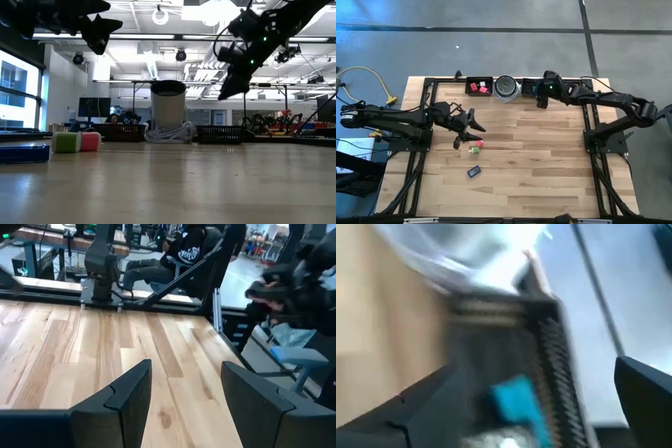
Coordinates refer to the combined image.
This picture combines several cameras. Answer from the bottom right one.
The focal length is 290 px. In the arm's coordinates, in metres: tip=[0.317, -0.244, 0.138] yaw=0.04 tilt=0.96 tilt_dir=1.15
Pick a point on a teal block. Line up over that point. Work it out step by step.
Teal block: pixel (517, 403)
Where the gripper would land: (432, 413)
Offset right in the picture ~ 0.062 m
Offset up in the picture ~ 0.011 m
Picture right, in the arm's axes = (cos(yaw), sin(yaw)) = (cos(0.04), sin(0.04)) = (0.999, 0.040)
Picture up, in the arm's axes = (-sin(yaw), cos(yaw)) = (-0.040, 0.999)
Move = offset right * picture right + offset up * picture up = 0.062 * (0.999, 0.040) + 0.011 * (-0.040, 0.999) = (0.061, 0.013) m
Target = tip + move = (0.317, -0.244) + (0.061, 0.013) = (0.378, -0.231) m
Length of the move = sqrt(0.061**2 + 0.013**2) = 0.062 m
Lined up to begin with (within 0.02 m)? 0.062 >= 0.02, so no
